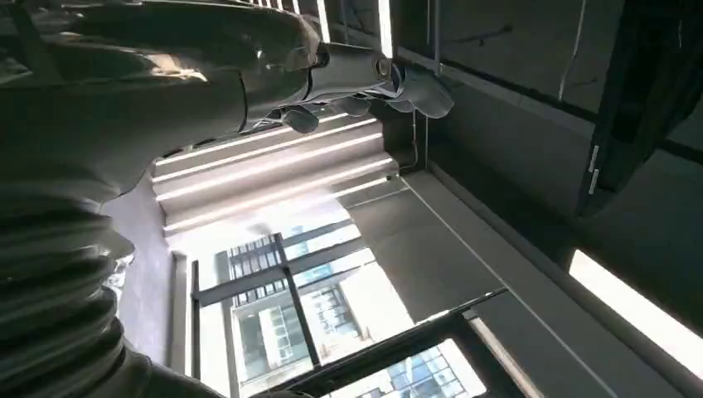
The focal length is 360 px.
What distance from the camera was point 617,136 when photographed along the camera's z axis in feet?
2.08
